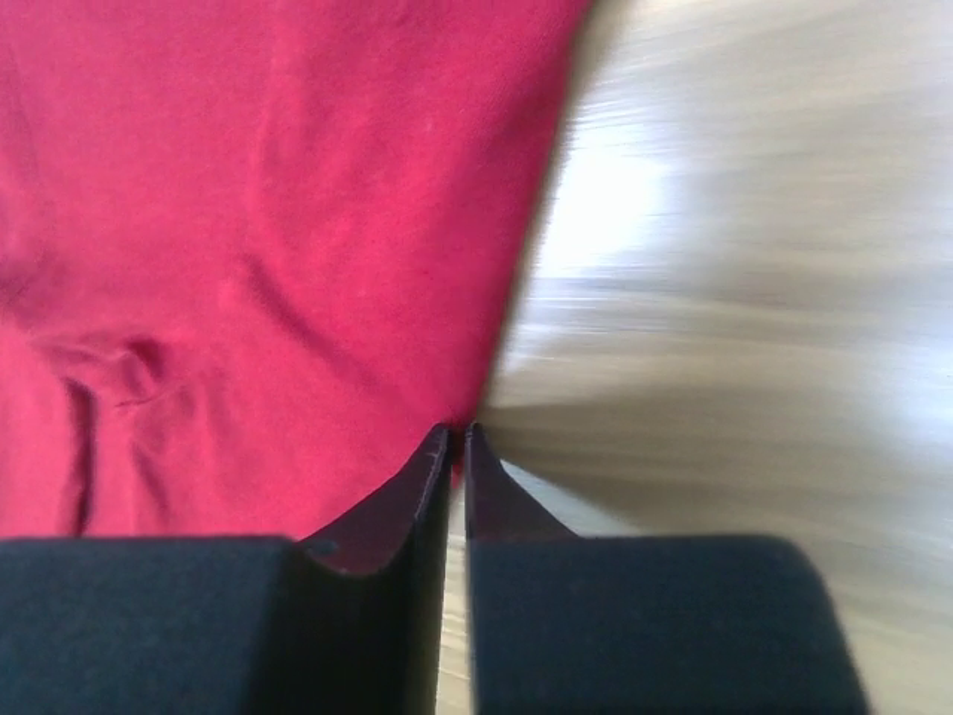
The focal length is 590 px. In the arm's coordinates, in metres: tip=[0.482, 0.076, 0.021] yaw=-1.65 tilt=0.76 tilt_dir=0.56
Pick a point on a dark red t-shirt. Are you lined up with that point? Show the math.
Dark red t-shirt: at (268, 224)
Going straight down, the gripper lands at: (462, 433)
Offset right in the picture ~ -0.063 m
Offset up in the picture ~ 0.052 m
Picture right, in the arm's axes = (cos(yaw), sin(yaw)) = (cos(-1.65), sin(-1.65)) = (-0.079, -0.997)
Picture up, in the arm's axes = (-sin(yaw), cos(yaw)) = (0.997, -0.079)
Move = offset right * picture right + offset up * picture up = -0.063 * (-0.079, -0.997) + 0.052 * (0.997, -0.079) = (0.057, 0.059) m
Target = tip + move = (0.482, 0.076) + (0.057, 0.059) = (0.539, 0.135) m
Length of the move = sqrt(0.057**2 + 0.059**2) = 0.082 m
Lined up (within 0.02 m)? 0.082 >= 0.02, so no
